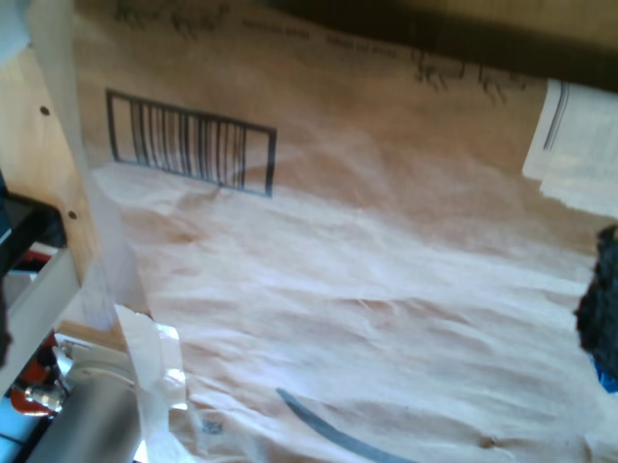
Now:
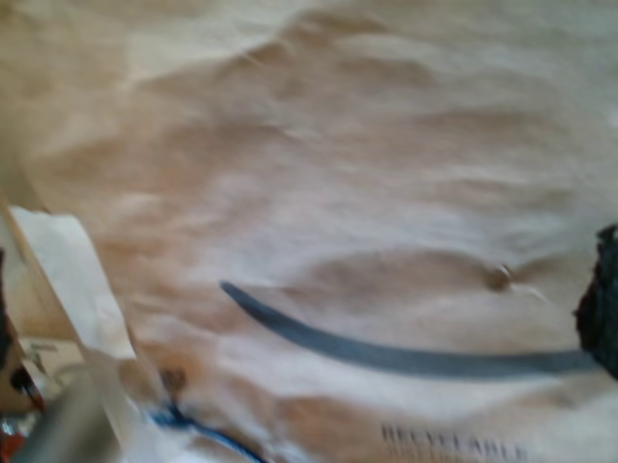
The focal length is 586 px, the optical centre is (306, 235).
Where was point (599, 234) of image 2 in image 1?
[563, 440]
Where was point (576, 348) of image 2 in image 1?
out of view
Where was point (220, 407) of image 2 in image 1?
[243, 449]
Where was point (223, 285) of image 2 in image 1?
[278, 390]
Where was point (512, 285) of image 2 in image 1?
[495, 447]
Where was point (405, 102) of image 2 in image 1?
[464, 352]
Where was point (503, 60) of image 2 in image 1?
[540, 354]
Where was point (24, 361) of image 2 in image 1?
[54, 348]
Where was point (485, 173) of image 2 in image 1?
[503, 396]
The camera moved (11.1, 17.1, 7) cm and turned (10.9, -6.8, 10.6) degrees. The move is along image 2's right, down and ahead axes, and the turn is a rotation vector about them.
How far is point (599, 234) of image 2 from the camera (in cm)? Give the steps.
Same point in image 1: (563, 440)
Lens distortion: small
Corrected for the turn = (563, 440) rotated by (-10.9, 6.8, -10.6) degrees = (729, 527)
Parallax in y = 527 - 234 = 293 px
Pixels from centre = 527 - 235 = 292 px
Depth = (focal length × move down - pixels from centre × move ahead) / parallax = (586 × 17.1 - 292 × 7) / 293 = (10020.6 - 2044) / 293 = 7976.6 / 293 = 27.2 cm
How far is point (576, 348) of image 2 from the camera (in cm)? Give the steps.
Same point in image 1: out of view, so can't triangulate
Estimated depth ≈ 33.2 cm
